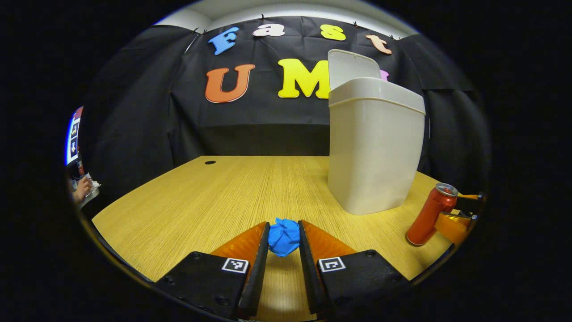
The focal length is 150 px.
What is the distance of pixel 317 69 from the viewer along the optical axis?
2.030ft

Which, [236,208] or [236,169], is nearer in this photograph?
[236,208]

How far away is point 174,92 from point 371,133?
1006 mm

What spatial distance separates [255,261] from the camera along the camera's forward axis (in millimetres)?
70

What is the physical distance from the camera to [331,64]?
29.0 centimetres

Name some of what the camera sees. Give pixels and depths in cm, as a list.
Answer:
- blue crumpled paper (283,236): 11.8 cm
- wooden desktop (214,197): 29.2 cm

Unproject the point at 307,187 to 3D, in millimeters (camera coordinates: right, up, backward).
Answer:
(60, -68, -362)

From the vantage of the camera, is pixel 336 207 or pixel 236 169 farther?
pixel 236 169

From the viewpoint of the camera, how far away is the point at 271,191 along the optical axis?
33.6 centimetres

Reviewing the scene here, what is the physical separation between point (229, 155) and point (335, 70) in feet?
2.115

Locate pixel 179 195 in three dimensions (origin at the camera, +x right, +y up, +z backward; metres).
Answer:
(-0.259, -0.088, -0.278)

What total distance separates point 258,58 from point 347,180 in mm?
832

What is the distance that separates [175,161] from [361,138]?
3.071 feet

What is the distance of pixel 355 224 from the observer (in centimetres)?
20.6

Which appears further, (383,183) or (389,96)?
(383,183)

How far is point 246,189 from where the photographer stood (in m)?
0.339

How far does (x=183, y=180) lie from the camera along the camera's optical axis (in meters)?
0.362

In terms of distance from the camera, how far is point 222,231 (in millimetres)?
188
